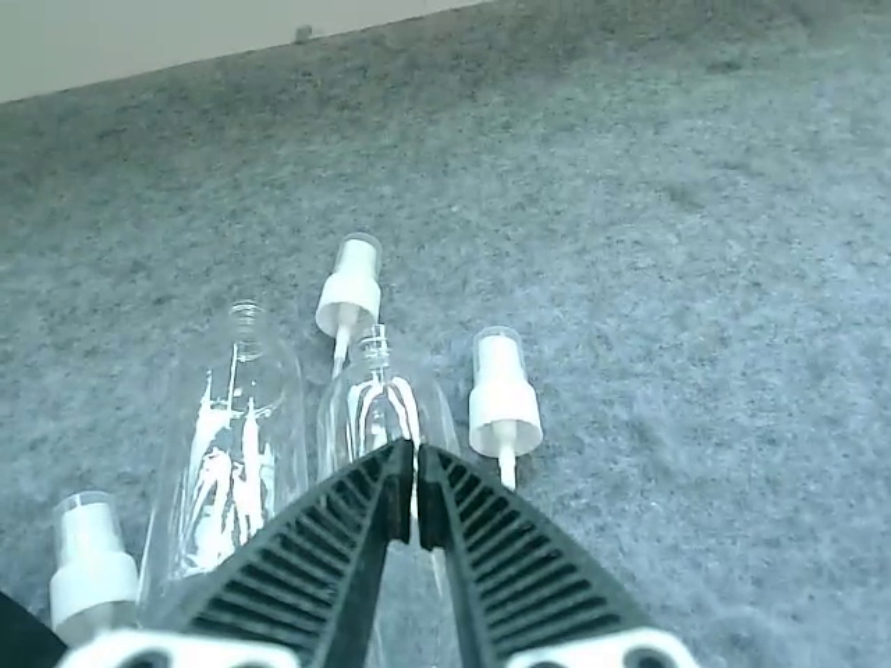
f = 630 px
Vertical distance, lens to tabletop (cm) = 18.6
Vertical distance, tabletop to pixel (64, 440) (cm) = 0.0
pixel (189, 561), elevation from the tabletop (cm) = 3.6
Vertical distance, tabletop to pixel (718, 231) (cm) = 0.0
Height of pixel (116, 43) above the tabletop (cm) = 1.9
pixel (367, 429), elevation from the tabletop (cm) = 3.4
